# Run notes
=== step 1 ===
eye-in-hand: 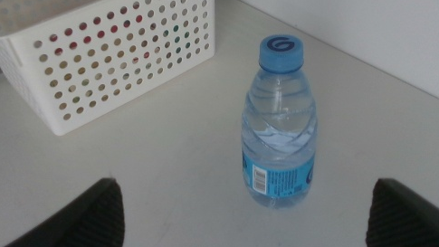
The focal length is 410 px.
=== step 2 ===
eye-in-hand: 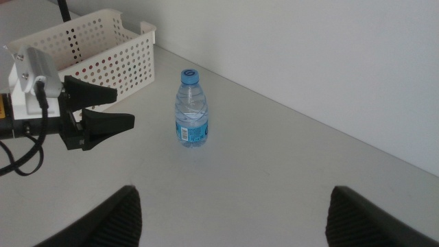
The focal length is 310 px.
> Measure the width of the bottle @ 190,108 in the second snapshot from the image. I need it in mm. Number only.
62
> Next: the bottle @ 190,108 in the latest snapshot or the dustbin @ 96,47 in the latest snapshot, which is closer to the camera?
bottle
